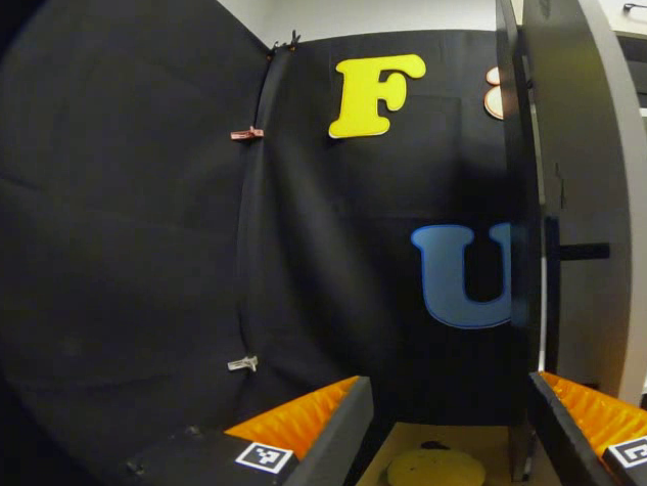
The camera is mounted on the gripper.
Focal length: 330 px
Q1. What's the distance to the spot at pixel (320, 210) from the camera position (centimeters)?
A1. Its depth is about 89.3 cm.

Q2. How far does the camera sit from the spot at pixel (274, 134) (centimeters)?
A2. That's 94.5 cm.

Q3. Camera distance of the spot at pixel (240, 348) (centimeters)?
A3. 87.1 cm or so.

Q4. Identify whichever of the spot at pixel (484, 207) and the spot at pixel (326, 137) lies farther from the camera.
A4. It's the spot at pixel (326, 137).

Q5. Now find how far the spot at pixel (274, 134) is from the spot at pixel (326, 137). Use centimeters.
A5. About 16.9 cm, straight-line.

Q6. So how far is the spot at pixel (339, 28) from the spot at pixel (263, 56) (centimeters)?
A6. approx 29.0 cm

